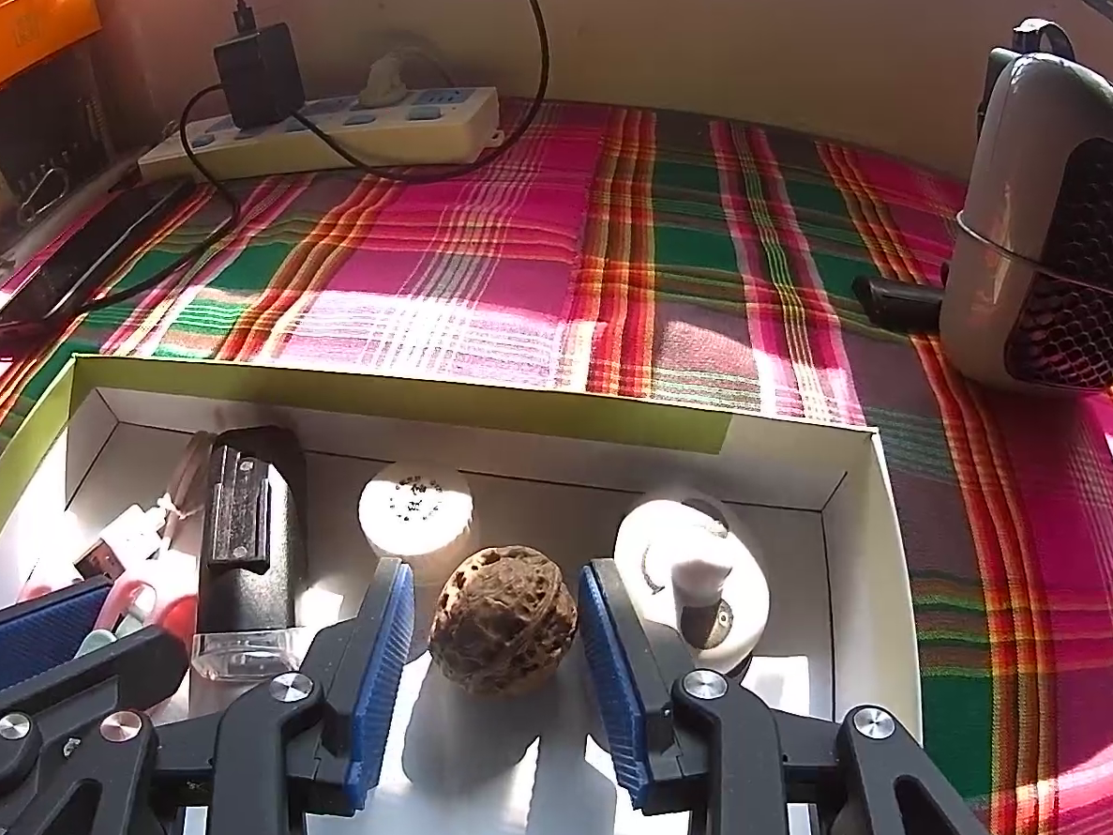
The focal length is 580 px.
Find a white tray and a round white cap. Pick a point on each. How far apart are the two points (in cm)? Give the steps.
White tray: pixel (866, 555), depth ≈ 10.8 cm
Round white cap: pixel (415, 506), depth ≈ 13.0 cm
Gap across the image ≈ 10.3 cm
Depth gap = 13.0 − 10.8 = 2.2 cm
Total distance = √(gap across the image² + depth gap²) = √(10.3² + 2.2²) = 10.5 cm
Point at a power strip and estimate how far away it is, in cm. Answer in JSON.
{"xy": [344, 127], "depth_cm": 29.7}
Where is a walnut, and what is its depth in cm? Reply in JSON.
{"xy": [501, 618], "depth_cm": 10.5}
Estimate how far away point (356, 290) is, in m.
0.22
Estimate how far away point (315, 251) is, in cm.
24.5
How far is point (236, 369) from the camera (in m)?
0.15
